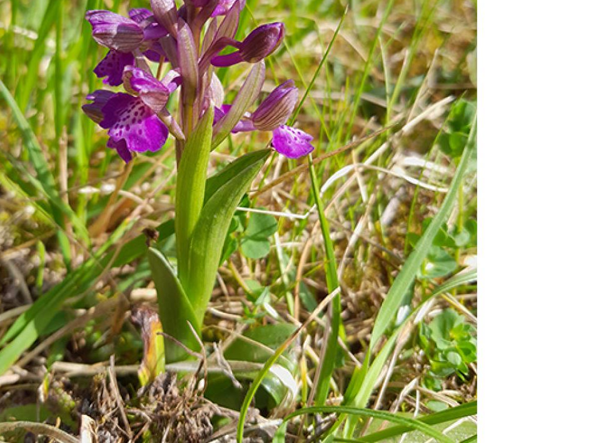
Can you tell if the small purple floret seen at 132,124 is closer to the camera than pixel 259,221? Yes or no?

Yes

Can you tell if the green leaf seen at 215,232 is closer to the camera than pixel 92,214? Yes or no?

Yes

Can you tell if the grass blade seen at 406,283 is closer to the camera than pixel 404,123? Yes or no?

Yes

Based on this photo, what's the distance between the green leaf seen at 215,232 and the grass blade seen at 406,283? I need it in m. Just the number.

0.043

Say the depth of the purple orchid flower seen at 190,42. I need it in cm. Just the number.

21.8

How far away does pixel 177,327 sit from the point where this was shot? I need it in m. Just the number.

0.236

